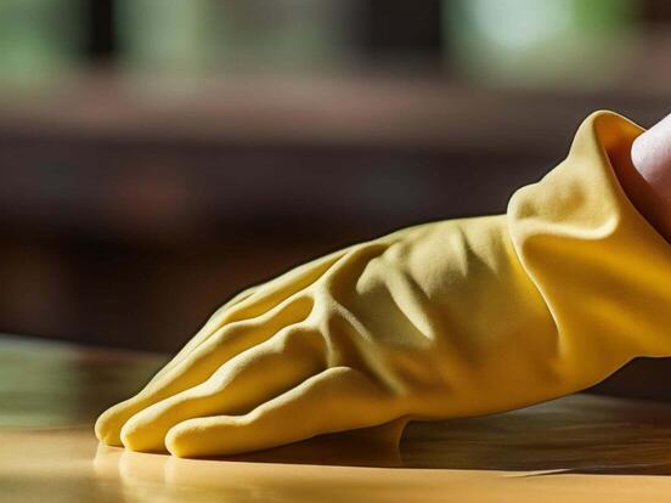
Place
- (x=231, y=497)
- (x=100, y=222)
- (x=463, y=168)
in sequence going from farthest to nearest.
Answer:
(x=100, y=222)
(x=463, y=168)
(x=231, y=497)

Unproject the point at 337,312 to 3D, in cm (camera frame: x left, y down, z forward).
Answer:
(0, 3, 103)

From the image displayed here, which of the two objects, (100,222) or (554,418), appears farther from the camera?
(100,222)

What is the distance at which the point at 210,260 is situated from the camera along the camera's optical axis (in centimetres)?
345

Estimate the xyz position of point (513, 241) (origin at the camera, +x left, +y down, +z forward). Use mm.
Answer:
(-75, -4, 1012)

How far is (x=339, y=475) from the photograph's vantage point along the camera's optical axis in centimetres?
94

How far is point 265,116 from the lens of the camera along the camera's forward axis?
3.66 meters

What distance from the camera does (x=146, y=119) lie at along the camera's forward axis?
11.8 ft

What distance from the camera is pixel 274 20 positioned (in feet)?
45.1

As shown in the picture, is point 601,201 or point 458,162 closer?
point 601,201

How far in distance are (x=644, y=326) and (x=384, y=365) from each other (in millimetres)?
112

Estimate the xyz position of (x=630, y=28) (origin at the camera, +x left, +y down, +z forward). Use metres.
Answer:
(-1.05, -0.80, 8.52)

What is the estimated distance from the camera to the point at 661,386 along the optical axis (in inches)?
119

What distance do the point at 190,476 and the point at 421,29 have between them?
17.3 ft

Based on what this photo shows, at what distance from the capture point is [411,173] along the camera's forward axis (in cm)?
301

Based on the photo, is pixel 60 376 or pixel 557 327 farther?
pixel 60 376

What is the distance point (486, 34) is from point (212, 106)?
15.3 meters

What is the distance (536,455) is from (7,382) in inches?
14.9

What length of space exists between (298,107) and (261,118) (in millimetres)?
261

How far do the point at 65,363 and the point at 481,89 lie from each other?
3.06m

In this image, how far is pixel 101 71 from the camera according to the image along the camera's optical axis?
5.70 metres

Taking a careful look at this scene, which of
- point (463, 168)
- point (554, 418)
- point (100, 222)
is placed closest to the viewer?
point (554, 418)

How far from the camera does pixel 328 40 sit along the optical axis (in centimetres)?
1291
